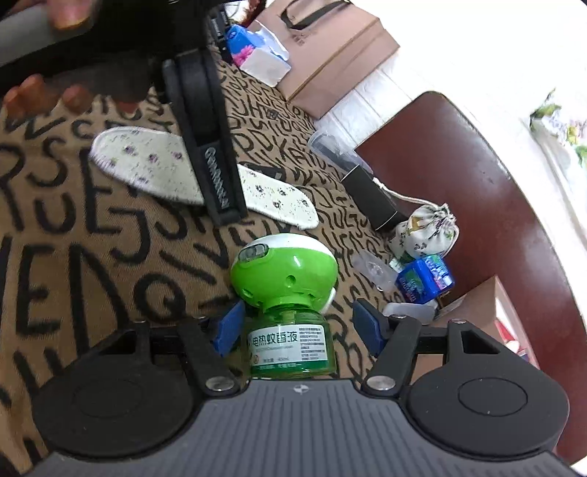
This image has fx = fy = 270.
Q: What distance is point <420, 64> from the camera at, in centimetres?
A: Estimated at 44.7 centimetres.
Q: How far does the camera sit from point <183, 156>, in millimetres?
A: Point <183, 156> sits about 197 millimetres away.
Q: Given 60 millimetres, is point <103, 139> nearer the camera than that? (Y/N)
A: N
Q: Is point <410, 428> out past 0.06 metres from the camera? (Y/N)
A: N
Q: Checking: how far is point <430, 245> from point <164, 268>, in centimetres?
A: 33.2 centimetres or so.
